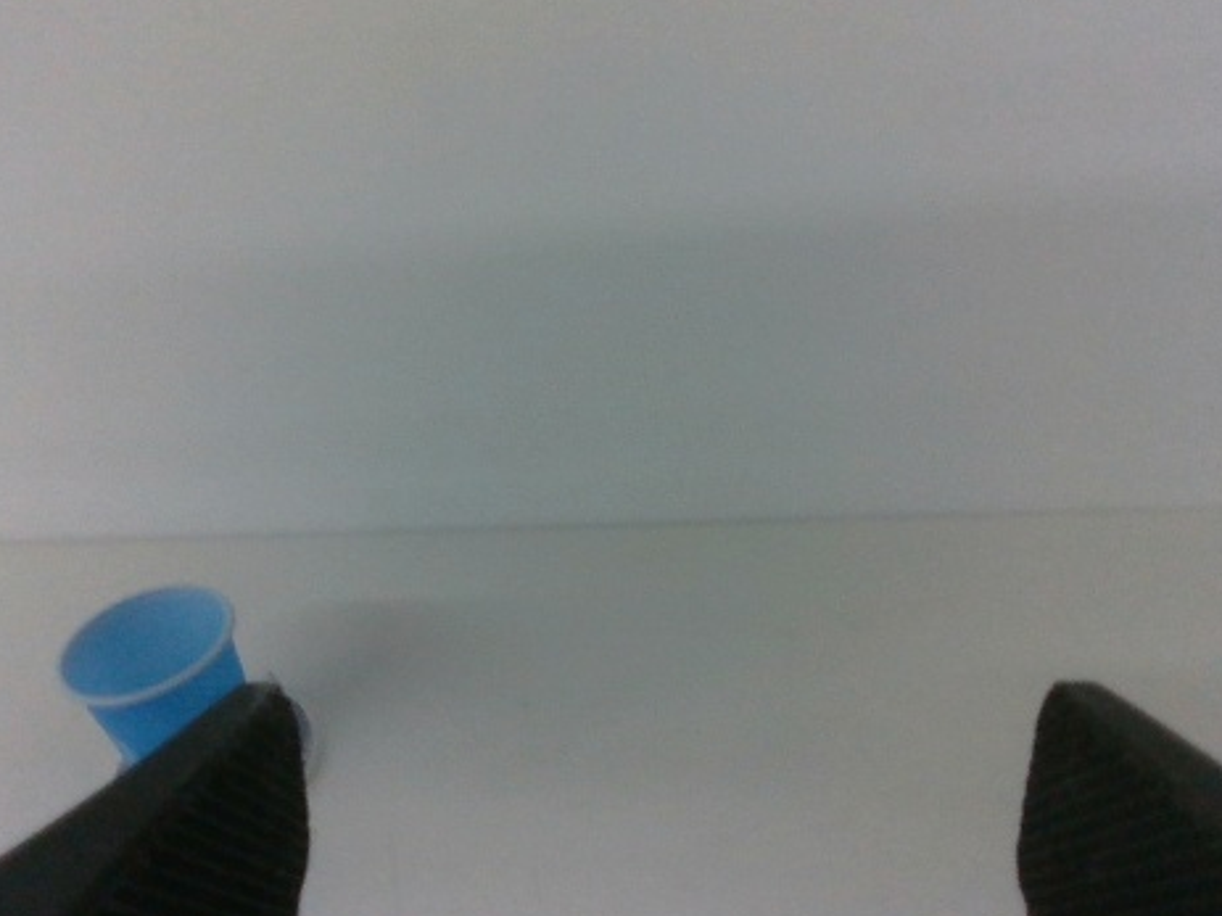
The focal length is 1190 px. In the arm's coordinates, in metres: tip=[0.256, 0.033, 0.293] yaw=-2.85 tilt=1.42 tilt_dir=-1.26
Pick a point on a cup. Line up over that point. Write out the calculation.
Cup: pixel (157, 674)
Going straight down, the gripper lands: below the image
Offset right in the image ≈ -0.229 m
Offset up in the image ≈ 0.314 m
Image right, in the arm's axes = (cos(yaw), sin(yaw)) = (cos(-2.85), sin(-2.85)) = (-0.958, -0.287)
Image up, in the arm's axes = (-sin(yaw), cos(yaw)) = (0.287, -0.958)
Move = offset right · image right + offset up · image up = -0.229 · (-0.958, -0.287) + 0.314 · (0.287, -0.958) = (0.309, -0.235) m
Target = tip + move = (0.256, 0.033) + (0.309, -0.235) = (0.565, -0.202) m
Distance to move = √(0.309² + (-0.235)²) = 0.388 m
Lined up already (within 0.02 m)? 0.388 ≥ 0.02, so no
